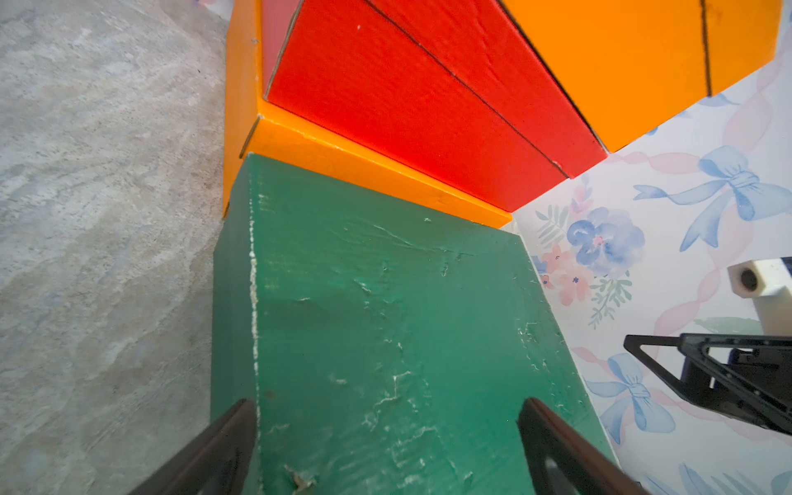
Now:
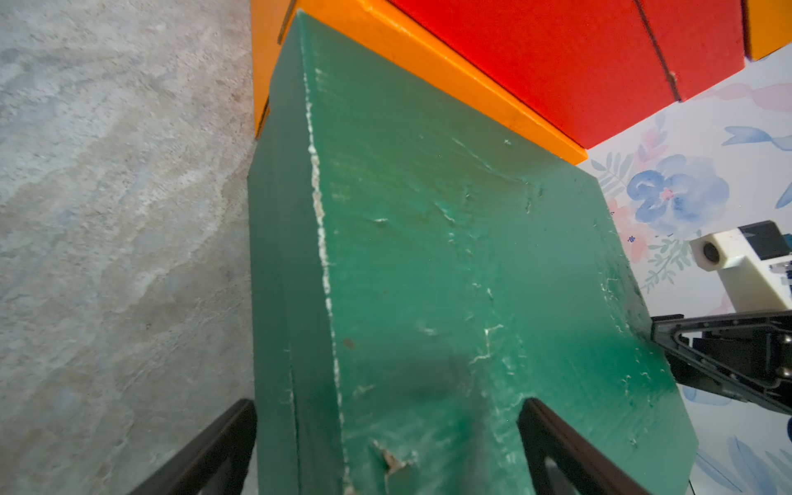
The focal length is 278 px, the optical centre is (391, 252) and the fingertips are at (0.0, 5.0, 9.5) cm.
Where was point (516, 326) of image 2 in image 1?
[423, 372]
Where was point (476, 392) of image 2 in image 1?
[380, 427]
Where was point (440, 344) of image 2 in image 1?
[349, 391]
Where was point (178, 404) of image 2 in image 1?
[137, 460]
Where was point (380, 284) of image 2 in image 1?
[301, 347]
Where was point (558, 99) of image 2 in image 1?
[481, 177]
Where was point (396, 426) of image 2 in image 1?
[305, 454]
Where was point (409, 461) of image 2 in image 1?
[314, 481]
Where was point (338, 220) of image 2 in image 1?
[268, 304]
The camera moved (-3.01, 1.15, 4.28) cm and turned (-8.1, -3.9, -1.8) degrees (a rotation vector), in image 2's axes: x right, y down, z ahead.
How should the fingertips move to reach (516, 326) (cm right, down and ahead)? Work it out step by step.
Match in image 1: (423, 372)
Lens distortion: small
Corrected for the turn = (423, 372) rotated by (8.1, 3.9, 1.8) degrees = (437, 330)
Parallax in x = 437 - 516 = -79 px
Pixels from centre = 437 - 391 = 46 px
Depth = (focal length * move right - pixels from centre * move ahead) / parallax = (278 * (-3.01) - 46 * 4.28) / (-79) = (-836.78 - 196.88) / (-79) = -1033.66 / (-79) = 13.1 cm
Right of the camera: about 5.9 cm
Down from the camera: about 3.3 cm
From the fingertips = (right, down, depth) - fingertips = (5.9, 3.3, 13.1) - (0.0, 5.0, 9.5) = (5.9, -1.7, 3.6) cm
Is that point where the fingertips would close? no
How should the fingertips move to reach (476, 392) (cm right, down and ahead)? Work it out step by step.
Match in image 1: (380, 427)
Lens distortion: small
Corrected for the turn = (380, 427) rotated by (8.1, 3.9, 1.8) degrees = (395, 376)
Parallax in x = 395 - 476 = -81 px
Pixels from centre = 395 - 391 = 4 px
Depth = (focal length * move right - pixels from centre * move ahead) / parallax = (278 * (-3.01) - 4 * 4.28) / (-81) = (-836.78 - 17.12) / (-81) = -853.9 / (-81) = 10.5 cm
Right of the camera: about 3.2 cm
Down from the camera: about 4.9 cm
From the fingertips = (right, down, depth) - fingertips = (3.2, 4.9, 10.5) - (0.0, 5.0, 9.5) = (3.2, -0.1, 1.0) cm
Is that point where the fingertips would close? maybe
